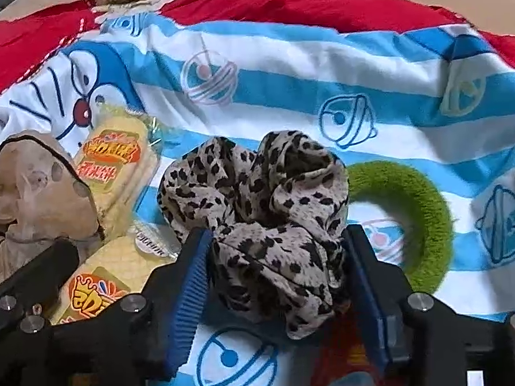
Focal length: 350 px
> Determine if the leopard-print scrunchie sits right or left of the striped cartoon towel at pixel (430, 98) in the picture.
left
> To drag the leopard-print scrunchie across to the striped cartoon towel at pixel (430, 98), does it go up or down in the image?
up
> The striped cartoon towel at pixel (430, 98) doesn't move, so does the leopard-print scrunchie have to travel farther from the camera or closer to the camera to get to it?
farther
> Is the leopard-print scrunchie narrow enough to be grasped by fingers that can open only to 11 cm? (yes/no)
Yes.
